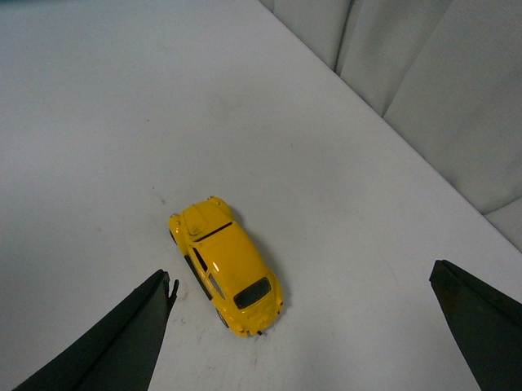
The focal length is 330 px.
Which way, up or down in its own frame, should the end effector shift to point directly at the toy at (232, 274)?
down

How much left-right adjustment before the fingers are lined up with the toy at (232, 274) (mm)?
left 26 millimetres

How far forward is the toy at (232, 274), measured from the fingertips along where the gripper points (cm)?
7.9 centimetres

